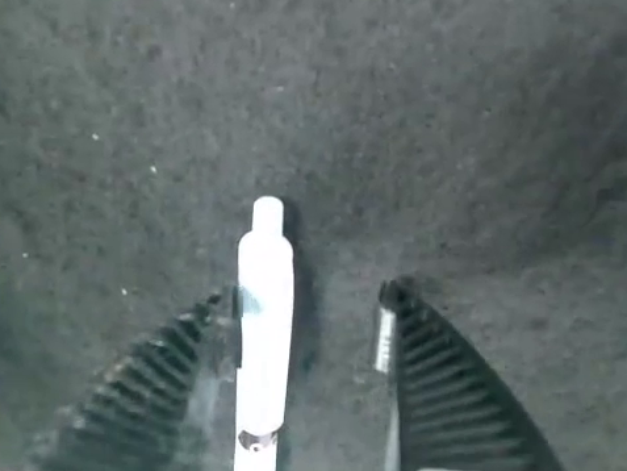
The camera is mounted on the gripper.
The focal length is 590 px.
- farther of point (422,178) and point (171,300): point (171,300)
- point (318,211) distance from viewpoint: 0.119 m
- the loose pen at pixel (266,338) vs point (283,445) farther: point (283,445)
